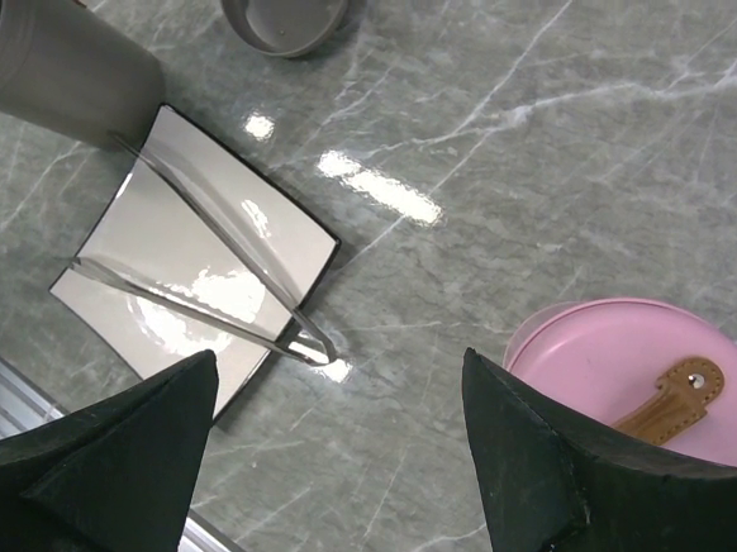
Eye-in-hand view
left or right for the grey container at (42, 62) Left.
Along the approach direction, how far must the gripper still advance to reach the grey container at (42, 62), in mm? 274 millimeters ahead.
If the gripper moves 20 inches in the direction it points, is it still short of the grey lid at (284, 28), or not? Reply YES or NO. NO
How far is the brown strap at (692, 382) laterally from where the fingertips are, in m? Around 0.142 meters right.
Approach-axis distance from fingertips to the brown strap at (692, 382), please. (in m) About 0.022 meters along the axis.
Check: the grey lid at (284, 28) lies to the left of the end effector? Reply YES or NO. YES
